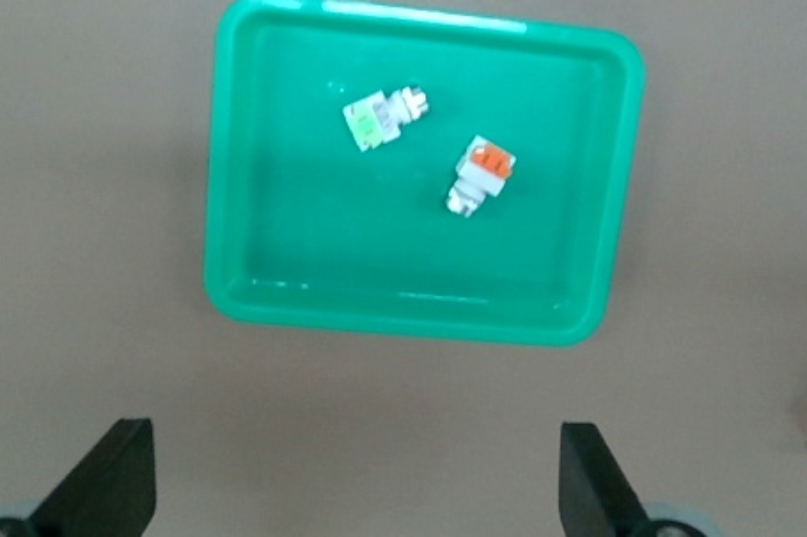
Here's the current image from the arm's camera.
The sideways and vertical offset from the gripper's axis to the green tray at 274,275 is 100 mm to the left and 59 mm down.
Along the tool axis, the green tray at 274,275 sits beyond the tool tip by 415 mm.
